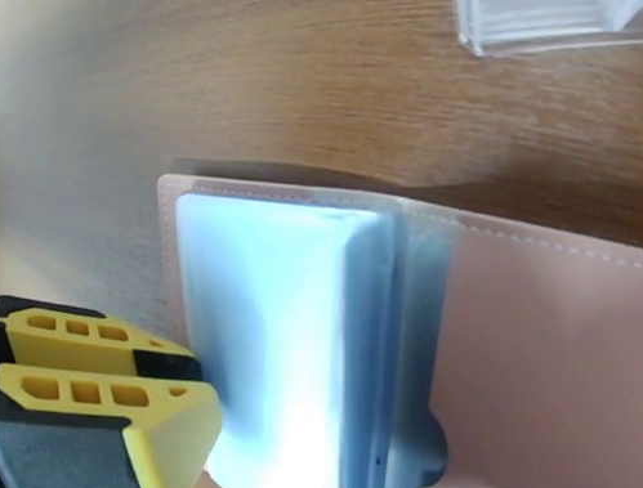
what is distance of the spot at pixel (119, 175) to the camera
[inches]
7.5 in
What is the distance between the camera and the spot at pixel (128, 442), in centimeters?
10.7 cm
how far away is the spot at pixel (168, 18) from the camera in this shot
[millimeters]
163 mm
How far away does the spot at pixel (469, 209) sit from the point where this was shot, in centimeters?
11.3 cm
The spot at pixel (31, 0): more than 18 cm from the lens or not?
yes
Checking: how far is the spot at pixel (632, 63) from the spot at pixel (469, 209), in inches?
1.8 in
